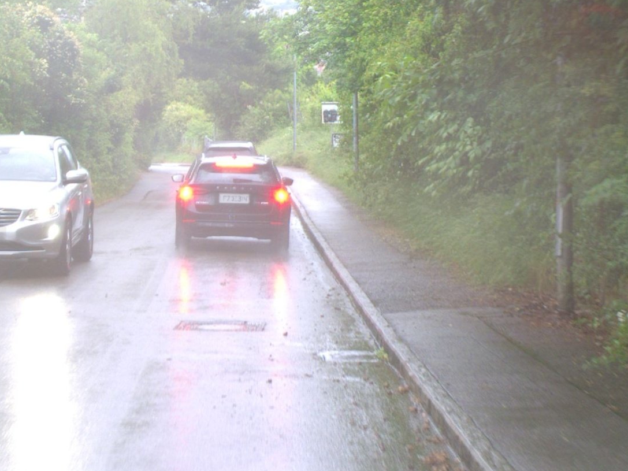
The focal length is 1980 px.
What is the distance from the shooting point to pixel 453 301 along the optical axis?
19903 mm

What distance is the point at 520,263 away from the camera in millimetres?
20400

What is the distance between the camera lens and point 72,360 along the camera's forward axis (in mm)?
14963

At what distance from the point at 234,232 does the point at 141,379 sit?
15089 millimetres

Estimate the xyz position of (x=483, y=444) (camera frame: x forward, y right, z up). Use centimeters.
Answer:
(1003, 85, -105)

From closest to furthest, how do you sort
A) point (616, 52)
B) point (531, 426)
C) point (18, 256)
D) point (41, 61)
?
point (531, 426)
point (616, 52)
point (18, 256)
point (41, 61)

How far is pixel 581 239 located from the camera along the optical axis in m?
16.6

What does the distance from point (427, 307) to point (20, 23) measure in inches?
799

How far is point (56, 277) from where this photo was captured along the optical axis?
23.7 m

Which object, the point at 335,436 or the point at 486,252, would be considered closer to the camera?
the point at 335,436

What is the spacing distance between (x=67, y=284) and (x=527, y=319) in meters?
7.52

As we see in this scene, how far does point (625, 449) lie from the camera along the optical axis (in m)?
9.82

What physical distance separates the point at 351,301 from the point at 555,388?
30.0ft

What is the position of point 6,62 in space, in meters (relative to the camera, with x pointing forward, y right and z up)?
(30.99, -4.83, 2.70)

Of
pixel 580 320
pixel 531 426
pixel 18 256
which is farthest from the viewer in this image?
pixel 18 256

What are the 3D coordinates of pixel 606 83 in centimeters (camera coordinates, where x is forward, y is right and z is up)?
(1354, 200, 103)

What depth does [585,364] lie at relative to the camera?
14.0m

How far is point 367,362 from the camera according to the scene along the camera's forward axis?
51.7ft

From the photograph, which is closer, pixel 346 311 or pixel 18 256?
pixel 346 311

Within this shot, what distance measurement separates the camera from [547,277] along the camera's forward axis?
1985 cm

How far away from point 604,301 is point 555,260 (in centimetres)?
56

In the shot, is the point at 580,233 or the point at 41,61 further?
the point at 41,61

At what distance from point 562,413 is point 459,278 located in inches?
469
